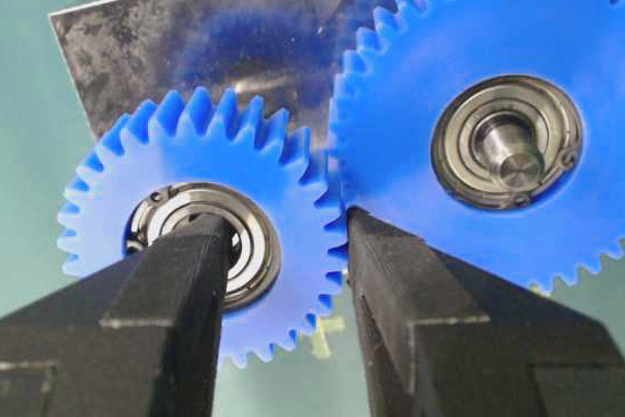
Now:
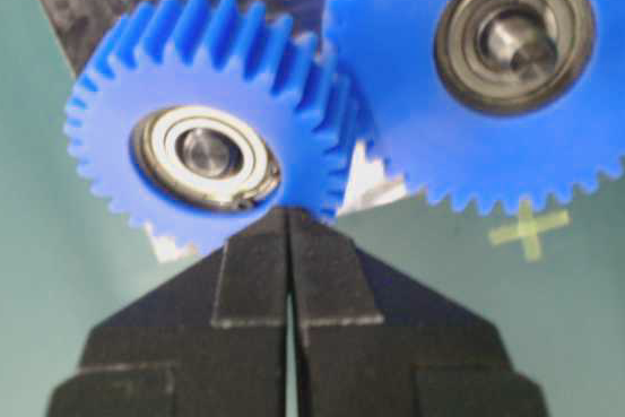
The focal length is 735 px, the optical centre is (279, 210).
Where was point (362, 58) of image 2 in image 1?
[364, 147]
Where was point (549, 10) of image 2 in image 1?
[541, 120]
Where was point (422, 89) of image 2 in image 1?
[418, 180]
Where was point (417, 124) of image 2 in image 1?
[411, 211]
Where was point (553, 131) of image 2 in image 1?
[537, 229]
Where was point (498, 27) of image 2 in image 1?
[493, 131]
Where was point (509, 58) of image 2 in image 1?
[499, 163]
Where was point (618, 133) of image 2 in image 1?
[598, 236]
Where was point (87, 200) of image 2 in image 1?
hidden
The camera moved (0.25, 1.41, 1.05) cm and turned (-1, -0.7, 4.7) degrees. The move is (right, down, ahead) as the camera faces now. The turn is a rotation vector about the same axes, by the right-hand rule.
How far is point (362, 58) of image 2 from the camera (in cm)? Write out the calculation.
In image 1: (364, 147)
Lens distortion: small
Corrected for the turn = (364, 147) rotated by (1, 0.7, -4.7) degrees = (367, 127)
Parallax in y = 127 − 58 = 69 px
Pixels from centre = 127 − 210 = -83 px
Depth = (focal length × move down − pixels from centre × move ahead) / parallax = (735 × 1.41 − (-83) × 1.05) / 69 = (1036.35 − (-87.15)) / 69 = 1123.5 / 69 = 16.3 cm
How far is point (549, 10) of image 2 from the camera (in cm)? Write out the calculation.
In image 1: (541, 120)
Lens distortion: small
Corrected for the turn = (541, 120) rotated by (1, 0.7, -4.7) degrees = (543, 85)
Parallax in y = 85 − 10 = 75 px
Pixels from centre = 85 − 210 = -125 px
Depth = (focal length × move down − pixels from centre × move ahead) / parallax = (735 × 1.41 − (-125) × 1.05) / 75 = (1036.35 − (-131.25)) / 75 = 1167.6 / 75 = 15.6 cm
